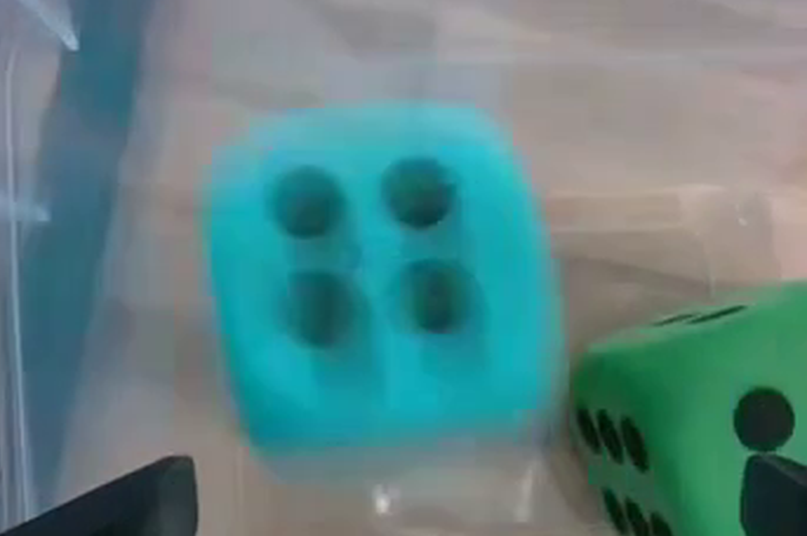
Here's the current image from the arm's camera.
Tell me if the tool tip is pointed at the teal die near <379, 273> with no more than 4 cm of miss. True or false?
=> true
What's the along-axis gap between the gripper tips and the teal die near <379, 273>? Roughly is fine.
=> 9 cm
